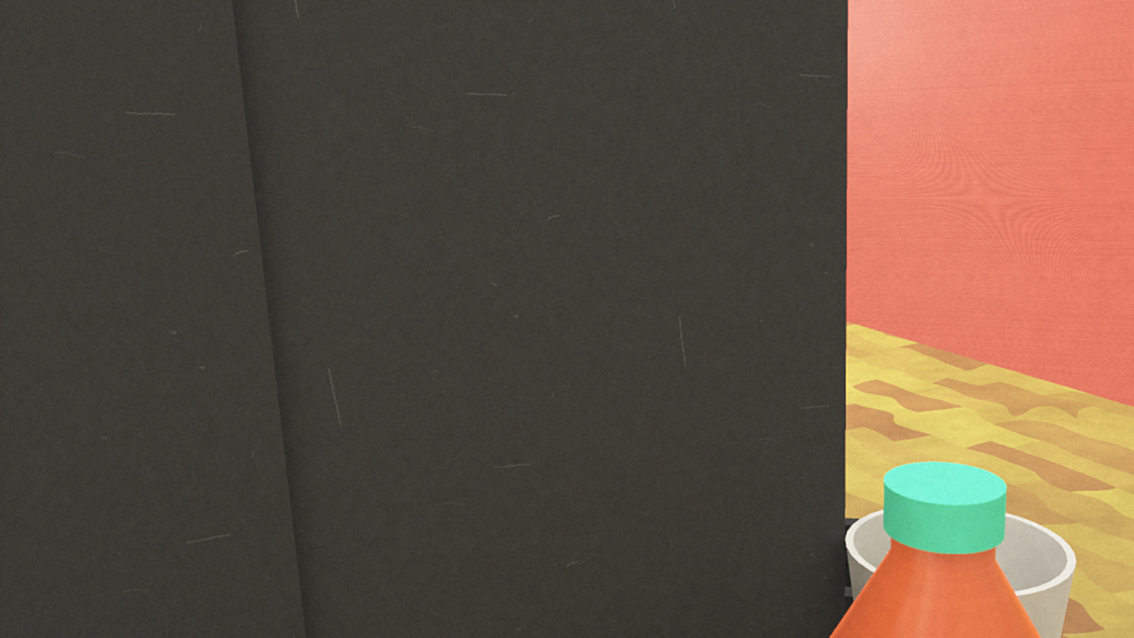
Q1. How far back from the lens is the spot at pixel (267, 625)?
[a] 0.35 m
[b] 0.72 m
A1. a

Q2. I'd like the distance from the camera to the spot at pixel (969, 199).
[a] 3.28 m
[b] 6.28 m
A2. a

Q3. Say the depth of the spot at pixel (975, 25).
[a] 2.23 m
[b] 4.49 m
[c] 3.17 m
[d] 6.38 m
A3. c

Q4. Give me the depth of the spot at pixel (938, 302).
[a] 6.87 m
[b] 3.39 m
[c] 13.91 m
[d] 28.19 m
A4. b

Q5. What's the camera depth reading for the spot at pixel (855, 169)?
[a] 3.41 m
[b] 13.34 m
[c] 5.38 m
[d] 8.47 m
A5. a

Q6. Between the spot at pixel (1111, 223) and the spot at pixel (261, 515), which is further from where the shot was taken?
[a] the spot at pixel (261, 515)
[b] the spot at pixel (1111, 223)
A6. b

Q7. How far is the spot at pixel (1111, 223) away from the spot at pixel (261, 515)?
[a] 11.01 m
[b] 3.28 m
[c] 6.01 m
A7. b

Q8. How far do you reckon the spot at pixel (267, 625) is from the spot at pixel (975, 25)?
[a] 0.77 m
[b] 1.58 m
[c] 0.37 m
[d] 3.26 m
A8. d

